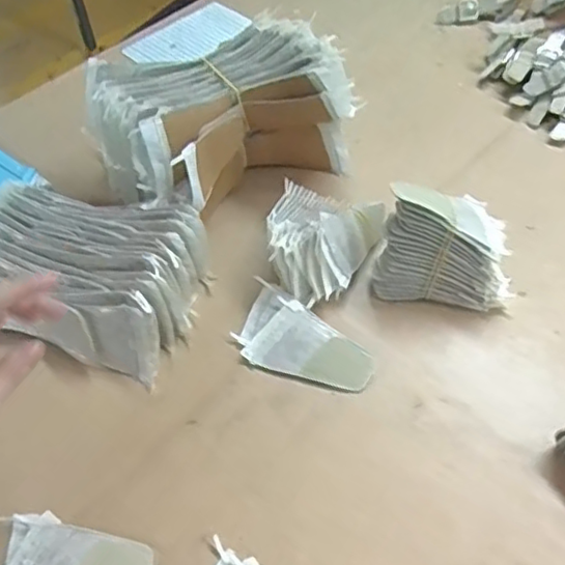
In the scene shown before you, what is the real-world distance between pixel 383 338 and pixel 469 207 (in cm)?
12.3

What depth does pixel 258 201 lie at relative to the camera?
651mm

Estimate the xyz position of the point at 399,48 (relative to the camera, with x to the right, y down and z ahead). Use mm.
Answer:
(137, -274, 792)

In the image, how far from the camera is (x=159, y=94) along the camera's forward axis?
1.958 feet

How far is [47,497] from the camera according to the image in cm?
46.9

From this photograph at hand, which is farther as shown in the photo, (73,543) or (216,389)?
(216,389)

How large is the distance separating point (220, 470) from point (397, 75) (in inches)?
19.56

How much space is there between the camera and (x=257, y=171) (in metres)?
0.672

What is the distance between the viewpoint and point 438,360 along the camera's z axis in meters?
0.521

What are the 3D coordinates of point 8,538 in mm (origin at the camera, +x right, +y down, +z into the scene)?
(-183, 171, 450)

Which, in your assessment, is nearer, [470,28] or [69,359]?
[69,359]

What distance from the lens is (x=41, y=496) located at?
0.469 metres

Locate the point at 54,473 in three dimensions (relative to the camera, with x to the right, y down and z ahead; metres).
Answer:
(-0.162, 0.135, 0.477)

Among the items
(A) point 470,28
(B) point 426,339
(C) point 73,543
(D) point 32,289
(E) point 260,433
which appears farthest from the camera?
(A) point 470,28

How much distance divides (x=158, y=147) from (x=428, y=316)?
0.864 feet

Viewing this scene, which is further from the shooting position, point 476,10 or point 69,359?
point 476,10

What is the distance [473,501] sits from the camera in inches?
17.70

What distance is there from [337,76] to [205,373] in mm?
282

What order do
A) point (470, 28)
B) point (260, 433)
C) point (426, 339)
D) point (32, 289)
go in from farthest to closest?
point (470, 28), point (426, 339), point (260, 433), point (32, 289)

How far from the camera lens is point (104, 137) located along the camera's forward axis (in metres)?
0.594

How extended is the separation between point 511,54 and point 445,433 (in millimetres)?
448

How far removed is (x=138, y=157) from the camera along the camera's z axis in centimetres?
58.6

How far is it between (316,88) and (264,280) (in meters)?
0.173
